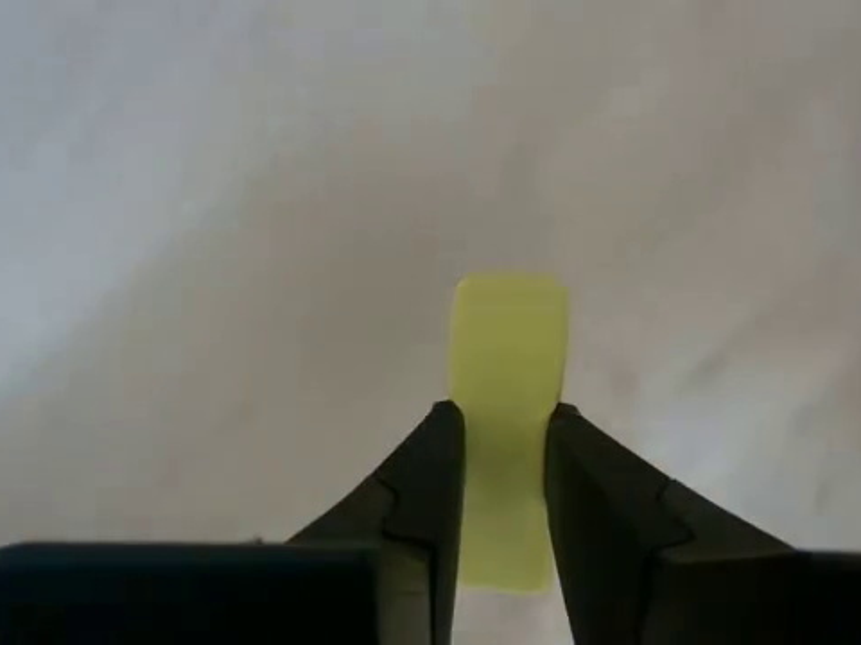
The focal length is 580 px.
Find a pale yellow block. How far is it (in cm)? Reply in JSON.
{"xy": [508, 312], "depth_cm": 10.2}
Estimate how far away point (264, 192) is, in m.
0.156
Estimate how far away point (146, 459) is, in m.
0.166
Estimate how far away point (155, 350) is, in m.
0.159
